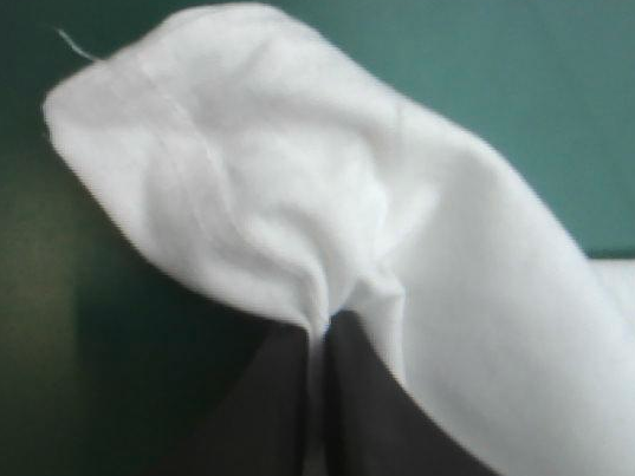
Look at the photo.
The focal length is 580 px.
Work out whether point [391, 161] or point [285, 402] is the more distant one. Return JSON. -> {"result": "point [391, 161]"}
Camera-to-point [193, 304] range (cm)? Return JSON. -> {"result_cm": 12.6}
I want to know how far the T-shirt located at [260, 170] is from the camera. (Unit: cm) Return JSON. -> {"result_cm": 11.3}
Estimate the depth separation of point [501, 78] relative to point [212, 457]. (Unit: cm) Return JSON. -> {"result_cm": 4.6}
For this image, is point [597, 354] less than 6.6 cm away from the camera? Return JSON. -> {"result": false}
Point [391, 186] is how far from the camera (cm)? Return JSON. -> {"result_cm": 11.8}
